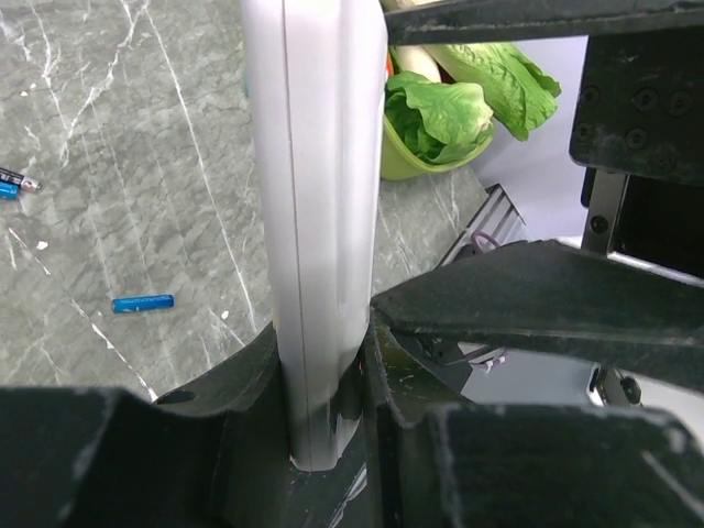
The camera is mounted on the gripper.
Comparing point column 700, row 194 and point column 575, row 311, the smaller distance from the camera belongs to point column 575, row 311.
Measured point to point, point column 608, row 310 and point column 410, row 75 are 0.46 m apart.
The distance from point column 700, row 194 to point column 575, row 311 is 0.06 m.
Point column 410, row 75 appears at a camera distance of 0.50 m.
